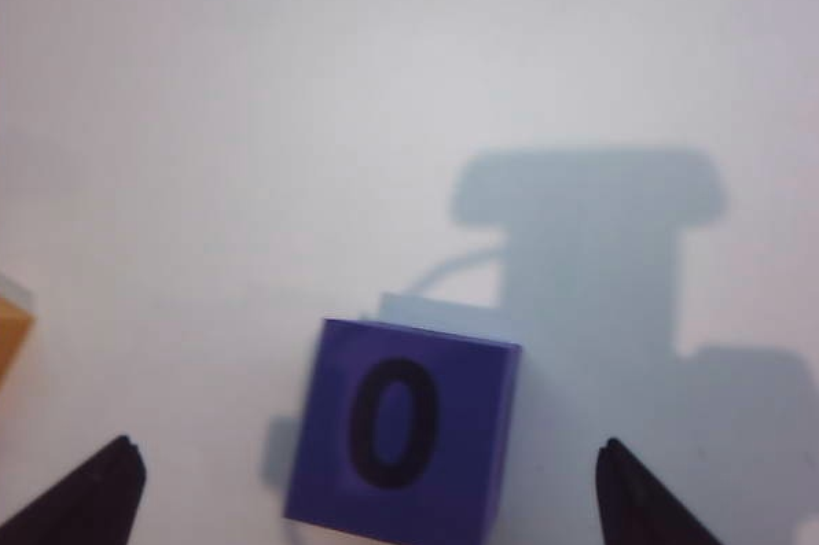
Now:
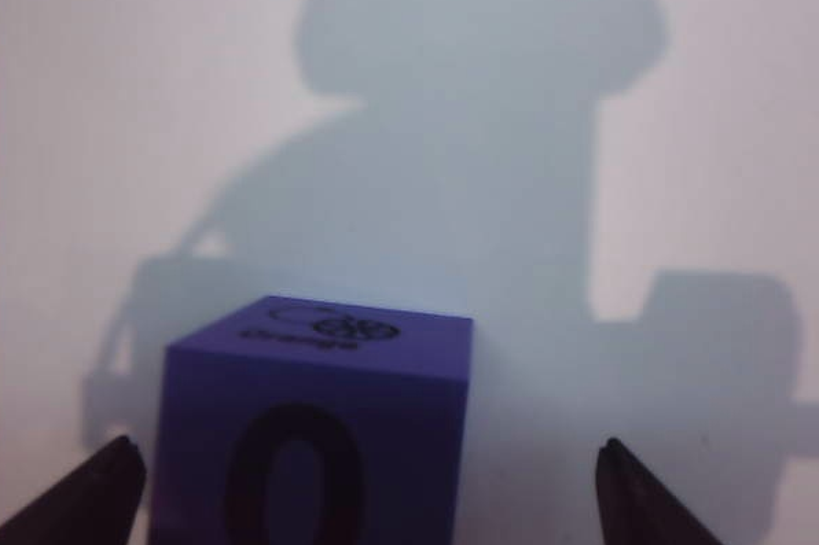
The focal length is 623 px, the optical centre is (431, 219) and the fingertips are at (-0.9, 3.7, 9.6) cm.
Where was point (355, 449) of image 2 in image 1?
[438, 389]
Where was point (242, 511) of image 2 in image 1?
[364, 427]
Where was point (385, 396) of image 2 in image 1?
[459, 356]
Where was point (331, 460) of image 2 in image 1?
[422, 395]
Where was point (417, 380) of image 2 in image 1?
[480, 348]
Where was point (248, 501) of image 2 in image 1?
[368, 420]
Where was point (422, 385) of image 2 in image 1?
[483, 350]
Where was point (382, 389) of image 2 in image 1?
[458, 351]
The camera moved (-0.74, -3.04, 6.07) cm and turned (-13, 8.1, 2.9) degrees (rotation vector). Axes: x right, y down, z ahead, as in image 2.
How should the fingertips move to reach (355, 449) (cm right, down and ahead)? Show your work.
In image 1: (438, 389)
Lens distortion: small
Corrected for the turn = (438, 389) rotated by (13, -8.1, -2.9) degrees = (355, 246)
Disparity in y = 246 - 449 = -203 px
Pixels from centre = 246 - 219 = 27 px
Depth = (focal length * move down - pixels from centre * move ahead) / disparity = (623 * (-3.04) - 27 * 6.07) / (-203) = (-1893.92 - 163.89) / (-203) = -2057.81 / (-203) = 10.1 cm
Right of the camera = (x - centre x) * depth / focal length = (355 - 431) * 10.1 / 623 = -1.2 cm
Down from the camera = (y - centre y) * depth / focal length = (449 - 219) * 10.1 / 623 = 3.7 cm
From the fingertips = (right, down, depth) - fingertips = (-1.2, 3.7, 10.1) - (-0.9, 3.7, 9.6) = (-0.3, 0.0, 0.5) cm
Between the fingers? yes
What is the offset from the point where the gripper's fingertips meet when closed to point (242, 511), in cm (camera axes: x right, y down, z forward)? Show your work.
In image 1: (364, 427)
Lens distortion: small
Corrected for the turn = (364, 427) rotated by (13, -8.1, -2.9) degrees = (285, 287)
Disparity in y = 287 - 511 = -224 px
Pixels from centre = 287 - 219 = 68 px
Depth = (focal length * move down - pixels from centre * move ahead) / disparity = (623 * (-3.04) - 68 * 6.07) / (-224) = (-1893.92 - 412.76) / (-224) = -2306.68 / (-224) = 10.3 cm
Right of the camera = (x - centre x) * depth / focal length = (242 - 431) * 10.3 / 623 = -3.1 cm
Down from the camera = (y - centre y) * depth / focal length = (511 - 219) * 10.3 / 623 = 4.8 cm
From the fingertips = (right, down, depth) - fingertips = (-3.1, 4.8, 10.3) - (-0.9, 3.7, 9.6) = (-2.2, 1.1, 0.7) cm
Between the fingers? maybe
